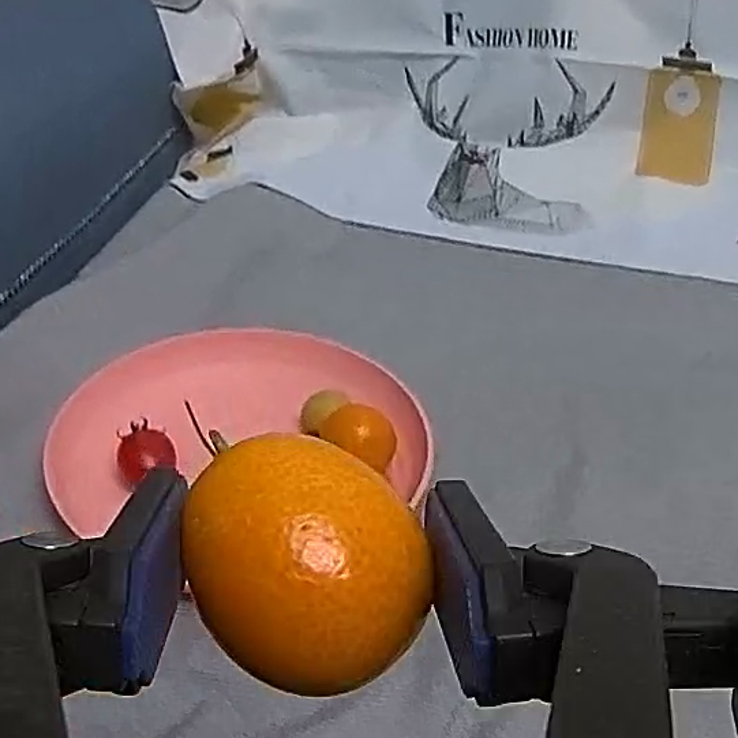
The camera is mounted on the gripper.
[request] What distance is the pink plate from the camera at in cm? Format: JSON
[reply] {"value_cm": 58.7}
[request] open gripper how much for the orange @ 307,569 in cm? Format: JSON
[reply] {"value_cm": 3.4}
